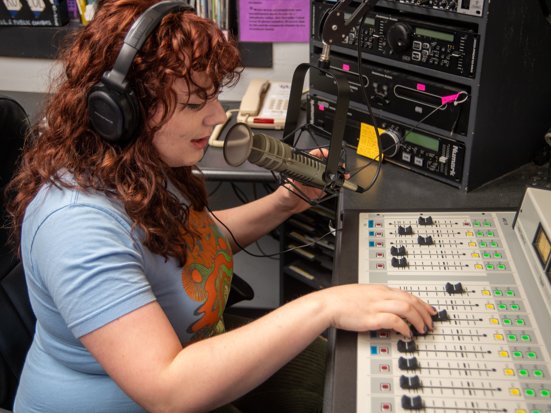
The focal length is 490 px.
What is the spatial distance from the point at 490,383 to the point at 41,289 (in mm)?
660

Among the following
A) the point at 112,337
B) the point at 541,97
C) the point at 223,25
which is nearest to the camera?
the point at 112,337

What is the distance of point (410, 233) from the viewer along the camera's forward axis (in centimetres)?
92

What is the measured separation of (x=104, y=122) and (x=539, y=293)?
70cm

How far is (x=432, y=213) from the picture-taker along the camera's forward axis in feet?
3.21

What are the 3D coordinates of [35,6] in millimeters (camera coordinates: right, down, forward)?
(-854, -711, 1750)

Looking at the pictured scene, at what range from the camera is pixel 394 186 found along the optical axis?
1.14 meters

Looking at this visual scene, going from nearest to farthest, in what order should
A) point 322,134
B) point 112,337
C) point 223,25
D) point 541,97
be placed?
point 112,337
point 541,97
point 322,134
point 223,25

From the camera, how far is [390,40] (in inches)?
42.6

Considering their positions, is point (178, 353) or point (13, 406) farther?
point (13, 406)

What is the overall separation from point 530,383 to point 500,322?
0.11 metres

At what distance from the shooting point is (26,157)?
0.85 metres

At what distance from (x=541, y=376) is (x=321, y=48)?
0.93 metres

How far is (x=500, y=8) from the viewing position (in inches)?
36.5

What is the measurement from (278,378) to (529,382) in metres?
0.59

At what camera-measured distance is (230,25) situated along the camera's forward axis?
5.49 ft

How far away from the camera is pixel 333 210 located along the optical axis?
143 cm

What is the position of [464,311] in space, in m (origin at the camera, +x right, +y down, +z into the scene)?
(0.29, 0.16, 0.74)

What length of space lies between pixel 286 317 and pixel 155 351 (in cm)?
19

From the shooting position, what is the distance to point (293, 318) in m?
0.71

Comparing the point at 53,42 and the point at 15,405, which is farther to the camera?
the point at 53,42

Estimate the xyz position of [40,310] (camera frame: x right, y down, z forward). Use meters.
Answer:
(-0.37, 0.17, 0.78)

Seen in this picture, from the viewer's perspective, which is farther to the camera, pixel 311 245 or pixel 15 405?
pixel 311 245
